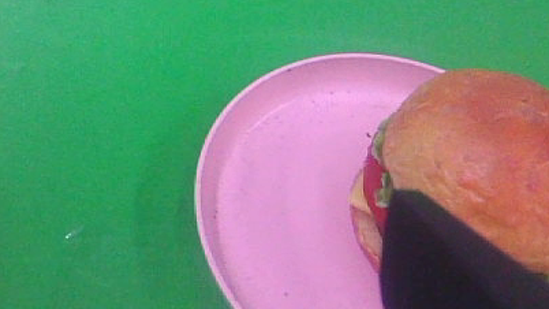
**Question:** Along the gripper's pointing direction, how far is the fingertip plane from the burger near (497, 156)? Give it in centimetres.
**Answer:** 16.7 centimeters

**Question:** Fingertips to the pink plate near (283, 203), what's the distance? Give it in centimetres.
**Answer:** 28.9 centimeters

**Question:** Compared with the jaws, is the burger near (497, 156) on the left or the right?
**Answer:** right

